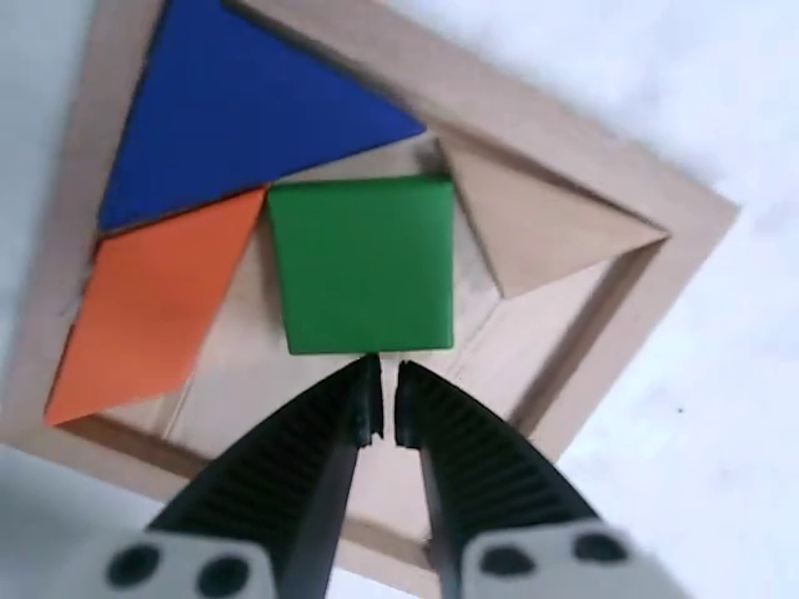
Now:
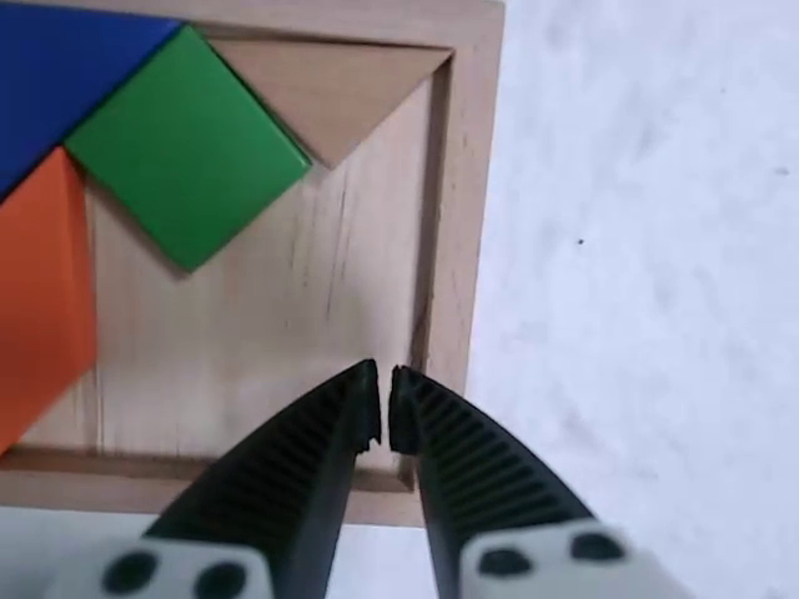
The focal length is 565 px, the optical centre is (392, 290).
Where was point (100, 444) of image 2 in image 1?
[166, 435]
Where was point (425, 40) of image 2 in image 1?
[653, 217]
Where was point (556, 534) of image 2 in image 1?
on the gripper
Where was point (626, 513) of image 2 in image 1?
out of view
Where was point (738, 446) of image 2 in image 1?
out of view
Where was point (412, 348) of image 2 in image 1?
hidden
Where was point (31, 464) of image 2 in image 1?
[97, 436]
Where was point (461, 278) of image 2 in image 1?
[570, 425]
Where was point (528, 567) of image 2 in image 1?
on the gripper
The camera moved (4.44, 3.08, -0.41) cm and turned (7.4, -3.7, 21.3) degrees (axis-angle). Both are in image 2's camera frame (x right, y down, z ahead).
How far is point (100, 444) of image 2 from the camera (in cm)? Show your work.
Match in image 1: (166, 435)
Lens distortion: small
Corrected for the turn = (166, 435) rotated by (-7.4, 3.7, -21.3) degrees = (279, 580)
Disparity in x = 279 - 100 = 179 px
Pixels from centre = 279 - 392 = -113 px
Depth = (focal length * move right - pixels from centre * move ahead) / disparity = (565 * 4.44 - (-113) * (-0.41)) / 179 = (2508.6 - 46.33) / 179 = 2462.27 / 179 = 13.8 cm
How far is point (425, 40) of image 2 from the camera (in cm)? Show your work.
Match in image 1: (653, 217)
Lens distortion: small
Corrected for the turn = (653, 217) rotated by (-7.4, 3.7, -21.3) degrees = (660, 190)
Disparity in x = 660 - 425 = 235 px
Pixels from centre = 660 - 392 = 268 px
Depth = (focal length * move right - pixels from centre * move ahead) / disparity = (565 * 4.44 - 268 * (-0.41)) / 235 = (2508.6 - (-109.88)) / 235 = 2618.48 / 235 = 11.1 cm
